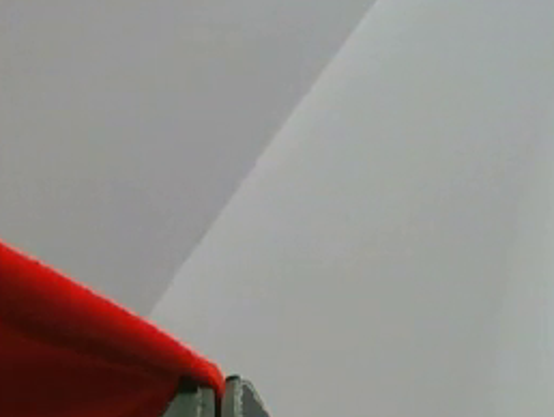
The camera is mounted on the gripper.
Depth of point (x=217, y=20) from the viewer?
70.2cm.
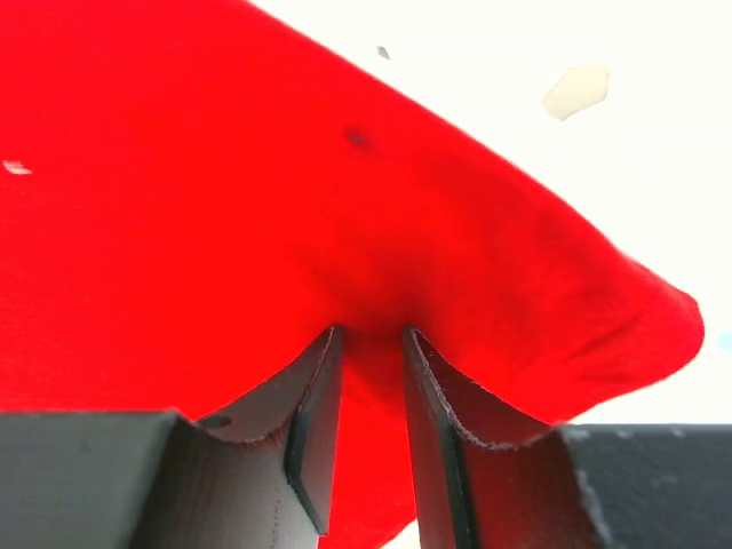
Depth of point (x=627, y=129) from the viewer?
11.9cm.
